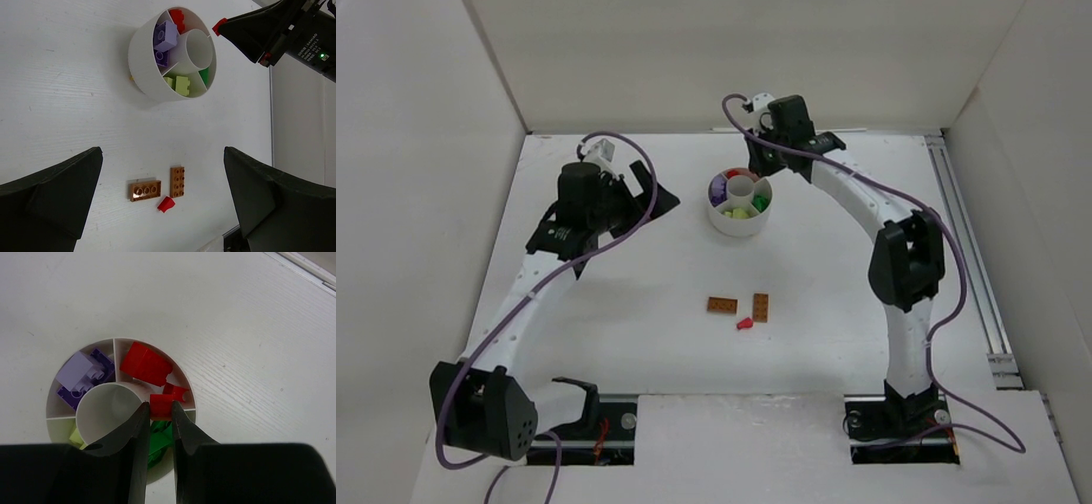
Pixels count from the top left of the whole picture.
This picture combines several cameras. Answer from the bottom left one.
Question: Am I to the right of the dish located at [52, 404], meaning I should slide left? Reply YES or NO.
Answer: YES

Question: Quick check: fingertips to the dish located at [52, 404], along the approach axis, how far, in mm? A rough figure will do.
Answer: 31

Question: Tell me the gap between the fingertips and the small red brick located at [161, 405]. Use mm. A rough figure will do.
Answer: 6

